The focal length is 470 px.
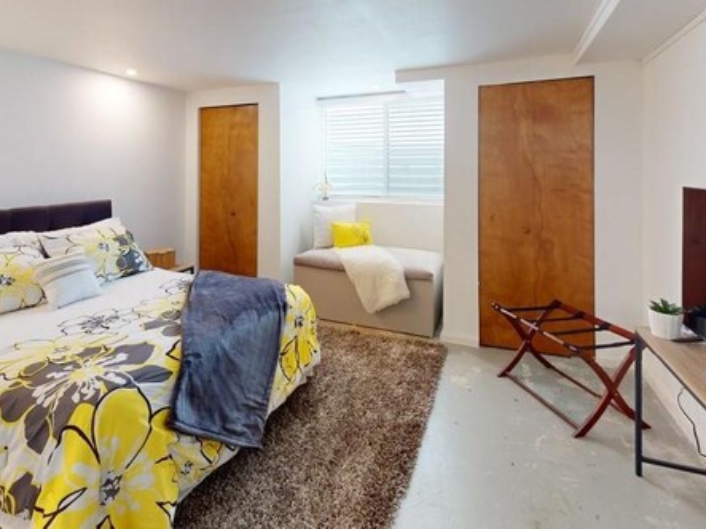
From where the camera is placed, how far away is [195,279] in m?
2.84

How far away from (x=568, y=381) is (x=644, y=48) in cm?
215

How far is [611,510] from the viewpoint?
2014 mm

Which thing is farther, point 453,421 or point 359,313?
point 359,313

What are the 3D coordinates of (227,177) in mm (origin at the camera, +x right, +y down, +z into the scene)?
(-1301, -891, 4698)

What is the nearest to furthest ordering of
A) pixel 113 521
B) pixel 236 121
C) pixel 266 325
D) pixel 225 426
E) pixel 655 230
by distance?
pixel 113 521, pixel 225 426, pixel 266 325, pixel 655 230, pixel 236 121

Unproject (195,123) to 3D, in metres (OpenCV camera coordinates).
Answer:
(-1.65, -1.47, 4.74)

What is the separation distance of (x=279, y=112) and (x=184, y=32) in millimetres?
1587

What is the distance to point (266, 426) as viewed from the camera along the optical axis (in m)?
2.49

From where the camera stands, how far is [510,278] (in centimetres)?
383

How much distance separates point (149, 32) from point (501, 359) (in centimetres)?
334

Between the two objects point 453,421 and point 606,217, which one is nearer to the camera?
point 453,421

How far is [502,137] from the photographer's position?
3723 mm

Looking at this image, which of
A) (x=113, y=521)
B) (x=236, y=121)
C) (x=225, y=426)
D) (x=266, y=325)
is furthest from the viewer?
(x=236, y=121)

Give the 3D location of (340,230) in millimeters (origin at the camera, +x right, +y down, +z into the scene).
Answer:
(-147, -353, 4830)

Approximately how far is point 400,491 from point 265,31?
266 centimetres

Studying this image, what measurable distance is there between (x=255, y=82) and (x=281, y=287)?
96.2 inches

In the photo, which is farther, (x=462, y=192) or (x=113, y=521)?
(x=462, y=192)

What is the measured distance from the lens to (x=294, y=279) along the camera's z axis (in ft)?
15.4

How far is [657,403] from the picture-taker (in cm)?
298

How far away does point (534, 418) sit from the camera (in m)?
2.76

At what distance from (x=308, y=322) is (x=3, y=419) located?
5.51 feet

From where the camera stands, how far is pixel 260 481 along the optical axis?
2.04 meters
